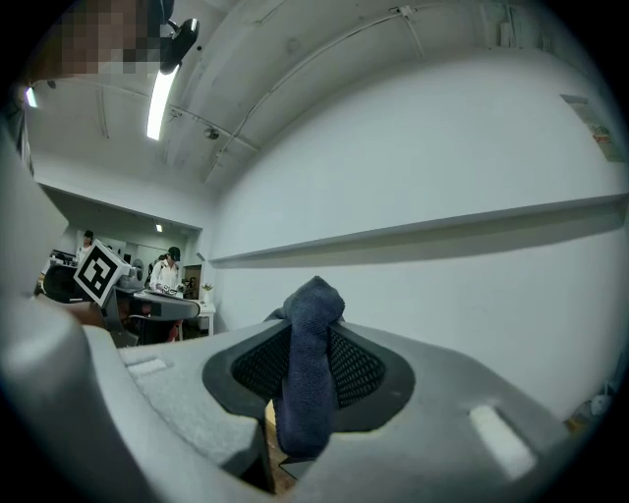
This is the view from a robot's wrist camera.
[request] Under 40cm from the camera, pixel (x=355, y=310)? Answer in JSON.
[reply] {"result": false}
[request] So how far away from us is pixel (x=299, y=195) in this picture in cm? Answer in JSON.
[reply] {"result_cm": 112.3}
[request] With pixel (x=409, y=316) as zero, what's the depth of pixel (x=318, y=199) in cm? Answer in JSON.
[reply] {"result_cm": 32.8}
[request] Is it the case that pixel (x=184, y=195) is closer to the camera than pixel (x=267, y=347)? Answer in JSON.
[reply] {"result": false}
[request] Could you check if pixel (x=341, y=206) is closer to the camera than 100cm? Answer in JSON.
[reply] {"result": true}
